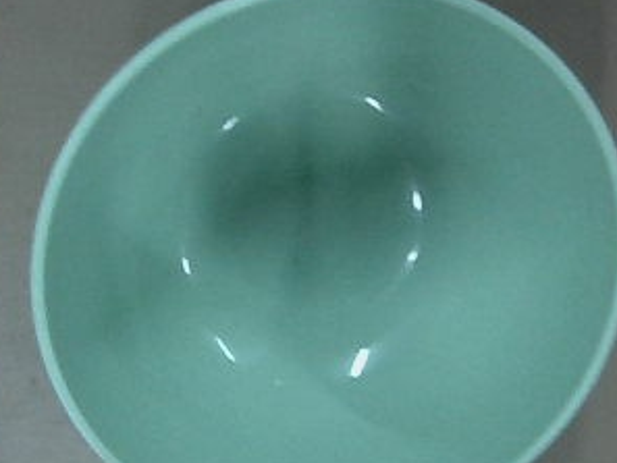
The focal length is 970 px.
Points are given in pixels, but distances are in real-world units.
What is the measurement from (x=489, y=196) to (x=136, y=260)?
4.43 inches

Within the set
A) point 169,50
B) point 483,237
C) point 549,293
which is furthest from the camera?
point 483,237

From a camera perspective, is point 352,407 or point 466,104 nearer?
point 466,104

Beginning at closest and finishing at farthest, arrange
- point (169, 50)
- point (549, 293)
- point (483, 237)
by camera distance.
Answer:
point (169, 50), point (549, 293), point (483, 237)

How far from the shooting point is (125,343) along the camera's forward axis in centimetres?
30.2

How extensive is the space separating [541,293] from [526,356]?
0.020 meters

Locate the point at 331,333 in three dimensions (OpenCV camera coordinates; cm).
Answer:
(0.8, 3.5, 33.3)

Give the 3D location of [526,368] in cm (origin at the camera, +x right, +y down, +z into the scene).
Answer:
(6.6, 4.2, 29.1)

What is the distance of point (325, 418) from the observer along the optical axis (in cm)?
32.8

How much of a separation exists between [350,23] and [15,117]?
0.374 ft

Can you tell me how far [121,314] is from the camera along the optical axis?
0.301 meters

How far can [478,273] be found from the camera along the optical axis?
0.313 meters

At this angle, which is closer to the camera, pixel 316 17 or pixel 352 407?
pixel 316 17

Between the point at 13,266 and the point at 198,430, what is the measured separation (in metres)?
0.084

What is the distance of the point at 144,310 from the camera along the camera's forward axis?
313 mm

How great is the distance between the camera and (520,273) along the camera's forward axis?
0.979ft

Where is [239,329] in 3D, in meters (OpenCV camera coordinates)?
(-0.023, 0.033, 0.330)

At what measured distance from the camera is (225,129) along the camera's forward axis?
0.310m

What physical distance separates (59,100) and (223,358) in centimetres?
10.0

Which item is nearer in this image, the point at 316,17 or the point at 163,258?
the point at 316,17

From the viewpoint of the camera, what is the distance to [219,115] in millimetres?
305

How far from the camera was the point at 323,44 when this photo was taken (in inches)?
11.53

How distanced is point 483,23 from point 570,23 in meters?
0.079
